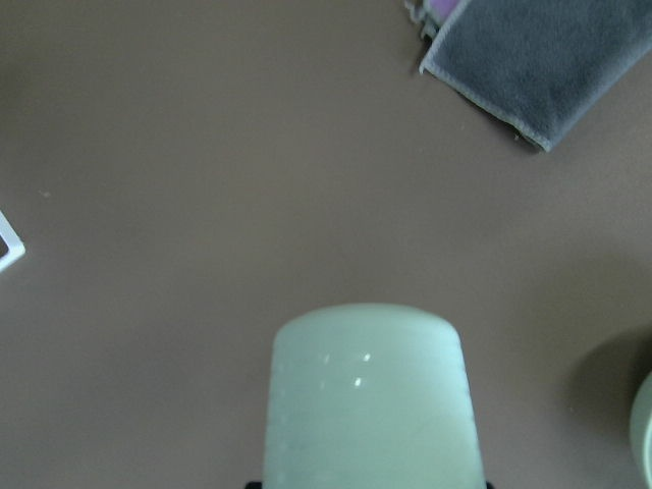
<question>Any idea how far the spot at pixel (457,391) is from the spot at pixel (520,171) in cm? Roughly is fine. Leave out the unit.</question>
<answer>25</answer>
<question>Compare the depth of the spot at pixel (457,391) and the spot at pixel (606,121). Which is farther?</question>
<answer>spot at pixel (606,121)</answer>
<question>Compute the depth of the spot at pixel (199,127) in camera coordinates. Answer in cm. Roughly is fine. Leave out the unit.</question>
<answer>34</answer>
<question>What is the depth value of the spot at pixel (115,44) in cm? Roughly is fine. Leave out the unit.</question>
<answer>35</answer>
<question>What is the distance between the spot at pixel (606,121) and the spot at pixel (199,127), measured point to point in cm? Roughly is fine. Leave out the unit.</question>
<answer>28</answer>
